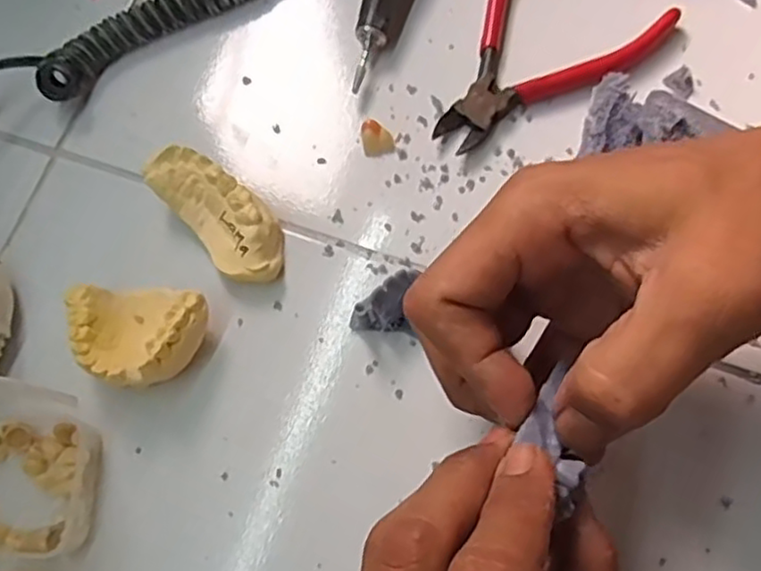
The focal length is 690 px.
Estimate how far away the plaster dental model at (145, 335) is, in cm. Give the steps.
Opposite edges: (68, 335), (205, 335)
True size ≈ 5.7 cm
Size in pixels = 205 - 68 = 137 px
Depth = focal length * true size / size in pixels = 690 * 5.7 / 137 = 28.7 cm
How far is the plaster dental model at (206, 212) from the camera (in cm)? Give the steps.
Opposite edges: (166, 147), (275, 279)
True size ≈ 7.5 cm
Size in pixels = sqrt((275 - 166)^2 + (279 - 147)^2) = 171 px
Depth = focal length * true size / size in pixels = 690 * 7.5 / 171 = 30.3 cm
